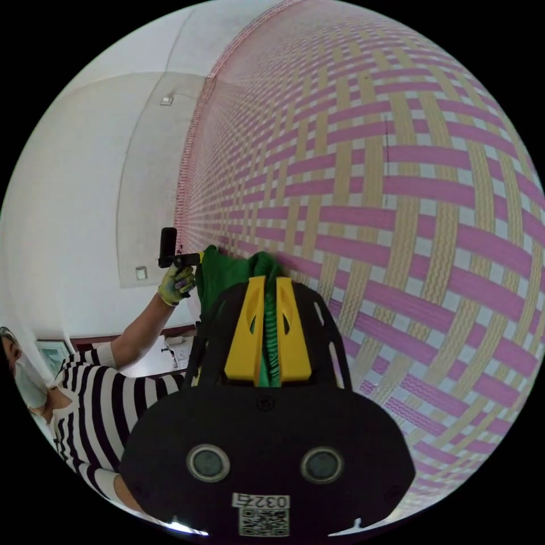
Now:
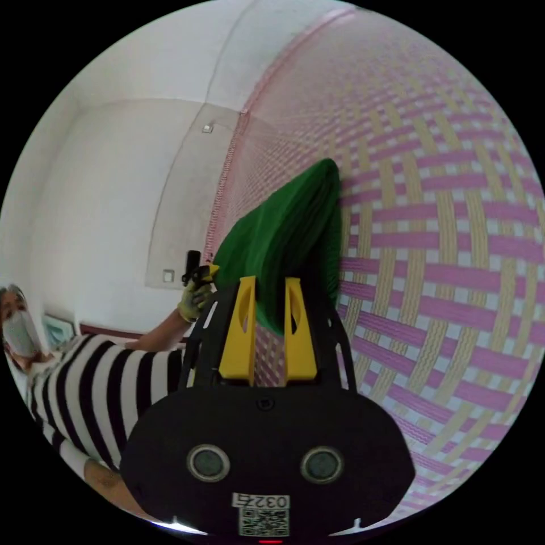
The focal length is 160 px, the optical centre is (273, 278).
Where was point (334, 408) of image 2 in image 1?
on the gripper
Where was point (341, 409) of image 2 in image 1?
on the gripper
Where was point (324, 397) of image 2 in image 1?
on the gripper
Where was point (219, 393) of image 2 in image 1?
on the gripper
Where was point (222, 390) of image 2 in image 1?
on the gripper
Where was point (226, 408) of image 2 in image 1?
on the gripper
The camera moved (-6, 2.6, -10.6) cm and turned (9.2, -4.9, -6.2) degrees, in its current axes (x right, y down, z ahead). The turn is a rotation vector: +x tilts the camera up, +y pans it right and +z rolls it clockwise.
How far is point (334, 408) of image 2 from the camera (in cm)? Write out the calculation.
Same point in image 1: it moves with the camera, so can't triangulate
Depth by eye ≈ 4.1 cm
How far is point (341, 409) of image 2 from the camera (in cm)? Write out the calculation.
Same point in image 1: it moves with the camera, so can't triangulate
Depth by eye ≈ 4.1 cm
